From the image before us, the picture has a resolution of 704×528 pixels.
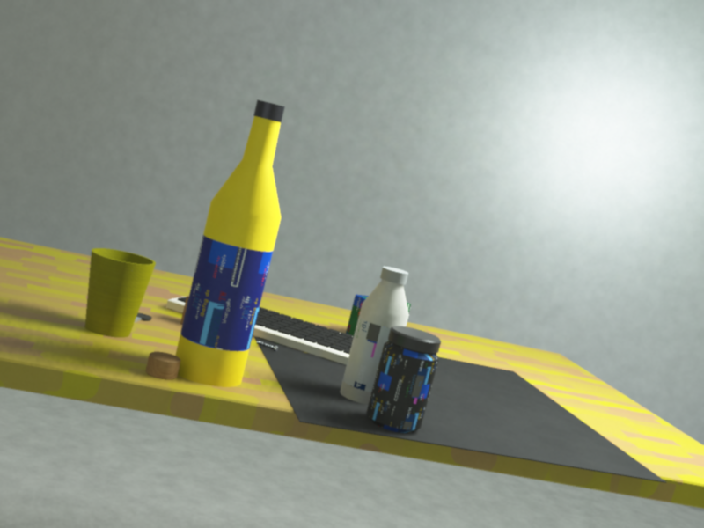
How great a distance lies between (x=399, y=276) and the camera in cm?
107.4

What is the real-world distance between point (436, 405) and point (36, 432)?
1890mm

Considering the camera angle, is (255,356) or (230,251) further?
(255,356)

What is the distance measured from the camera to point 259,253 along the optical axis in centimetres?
99.5

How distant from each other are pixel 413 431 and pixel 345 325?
1.715 feet

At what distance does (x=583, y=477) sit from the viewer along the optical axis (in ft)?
3.511

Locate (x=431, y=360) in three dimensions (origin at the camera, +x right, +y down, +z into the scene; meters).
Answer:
(0.083, 0.100, 0.993)

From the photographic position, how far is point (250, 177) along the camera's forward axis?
990 millimetres

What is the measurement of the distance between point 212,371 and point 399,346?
0.197 metres

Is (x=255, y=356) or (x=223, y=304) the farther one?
(x=255, y=356)

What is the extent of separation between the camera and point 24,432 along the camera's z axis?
8.869 ft

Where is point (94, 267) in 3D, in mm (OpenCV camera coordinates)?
(-293, 4, 1086)

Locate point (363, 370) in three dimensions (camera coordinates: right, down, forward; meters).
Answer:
(0.013, 0.119, 1.075)

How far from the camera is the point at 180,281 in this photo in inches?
60.72

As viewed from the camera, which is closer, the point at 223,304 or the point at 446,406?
the point at 223,304

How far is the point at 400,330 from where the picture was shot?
3.298 feet

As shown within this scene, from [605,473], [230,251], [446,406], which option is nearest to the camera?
[230,251]

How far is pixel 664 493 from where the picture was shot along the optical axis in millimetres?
1095

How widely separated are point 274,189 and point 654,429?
67.4cm

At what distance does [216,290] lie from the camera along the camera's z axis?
0.990m

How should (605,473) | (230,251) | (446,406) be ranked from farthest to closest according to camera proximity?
(446,406)
(605,473)
(230,251)

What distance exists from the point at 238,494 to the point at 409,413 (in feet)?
5.790

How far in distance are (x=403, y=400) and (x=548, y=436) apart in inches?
9.68
